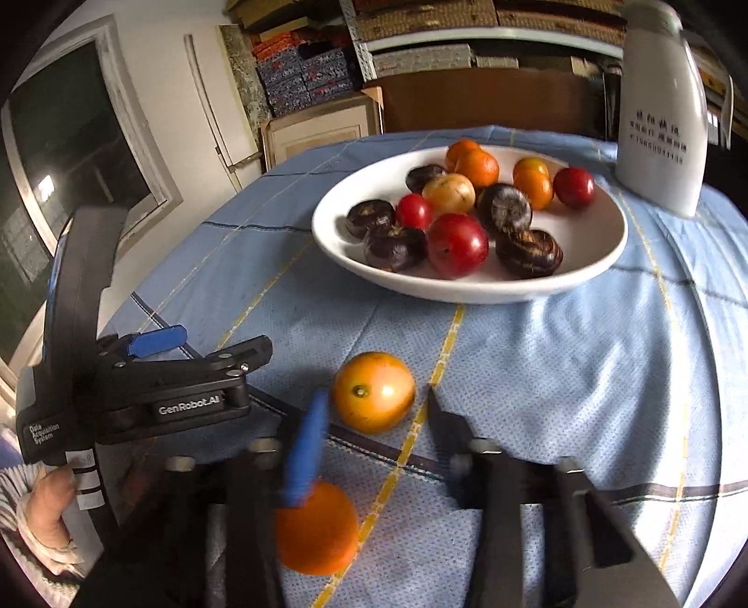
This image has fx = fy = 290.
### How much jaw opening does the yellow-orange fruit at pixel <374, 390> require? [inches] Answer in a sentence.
The width across the yellow-orange fruit at pixel <374, 390> works out to 1.3 inches.

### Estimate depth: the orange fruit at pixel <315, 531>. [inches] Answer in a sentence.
The orange fruit at pixel <315, 531> appears at a camera distance of 3.1 inches.

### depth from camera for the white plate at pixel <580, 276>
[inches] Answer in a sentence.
The estimated depth of the white plate at pixel <580, 276> from the camera is 4.5 inches.

